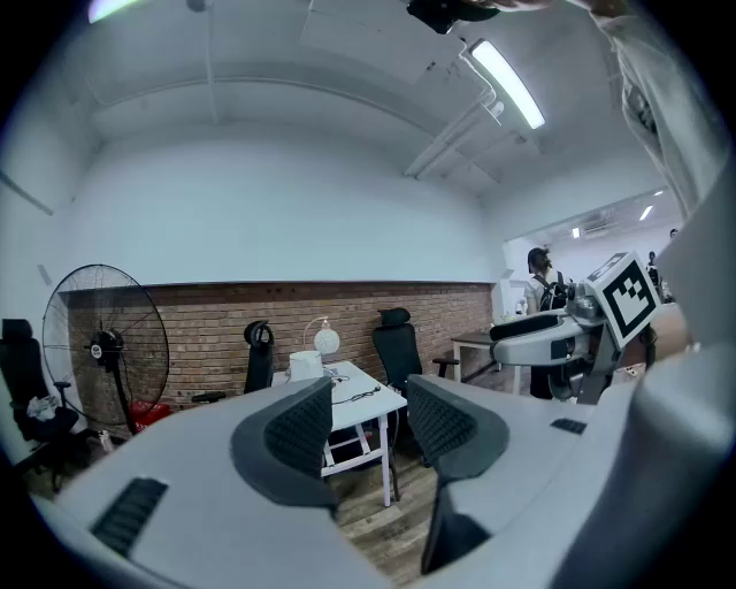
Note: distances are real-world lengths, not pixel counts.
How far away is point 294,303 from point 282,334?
25.9 cm

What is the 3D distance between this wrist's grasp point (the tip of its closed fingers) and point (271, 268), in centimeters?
125.4

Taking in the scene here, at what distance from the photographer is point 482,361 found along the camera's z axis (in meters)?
2.329

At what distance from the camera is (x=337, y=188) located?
1425mm

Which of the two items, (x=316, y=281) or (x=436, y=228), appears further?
(x=436, y=228)

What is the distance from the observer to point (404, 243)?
1.698 metres

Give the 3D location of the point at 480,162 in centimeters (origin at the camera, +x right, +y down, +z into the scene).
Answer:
(174.6, -207.9, 204.7)

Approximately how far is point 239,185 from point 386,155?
1660mm

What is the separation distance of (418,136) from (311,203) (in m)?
1.636

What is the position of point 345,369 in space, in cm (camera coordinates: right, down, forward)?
(-16.2, 53.1, 117.9)

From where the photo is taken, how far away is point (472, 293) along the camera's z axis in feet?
7.815

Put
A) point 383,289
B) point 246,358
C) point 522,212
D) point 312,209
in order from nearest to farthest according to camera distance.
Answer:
point 246,358 < point 312,209 < point 383,289 < point 522,212

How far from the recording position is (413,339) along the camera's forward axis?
5.164 ft

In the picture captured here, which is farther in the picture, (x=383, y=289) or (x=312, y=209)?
(x=383, y=289)

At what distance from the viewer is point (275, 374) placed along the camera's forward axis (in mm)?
1108

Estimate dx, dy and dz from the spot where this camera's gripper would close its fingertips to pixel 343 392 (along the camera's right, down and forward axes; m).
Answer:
(-0.137, 0.449, 0.713)

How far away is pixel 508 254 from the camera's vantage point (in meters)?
2.543

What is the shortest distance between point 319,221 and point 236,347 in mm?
1166

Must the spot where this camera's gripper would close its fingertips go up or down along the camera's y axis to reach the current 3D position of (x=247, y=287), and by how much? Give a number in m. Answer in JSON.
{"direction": "up", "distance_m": 0.118}

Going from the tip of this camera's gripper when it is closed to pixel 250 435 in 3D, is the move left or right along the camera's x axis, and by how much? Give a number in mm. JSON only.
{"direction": "left", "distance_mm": 48}

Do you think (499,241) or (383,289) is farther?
(499,241)

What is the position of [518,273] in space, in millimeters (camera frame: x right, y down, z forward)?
(3252, -487, 3083)

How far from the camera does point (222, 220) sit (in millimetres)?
983

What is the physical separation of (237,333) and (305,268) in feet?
2.295

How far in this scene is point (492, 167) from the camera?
2127 millimetres

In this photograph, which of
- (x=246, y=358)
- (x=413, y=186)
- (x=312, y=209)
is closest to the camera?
(x=246, y=358)

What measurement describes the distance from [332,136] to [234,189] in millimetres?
1196
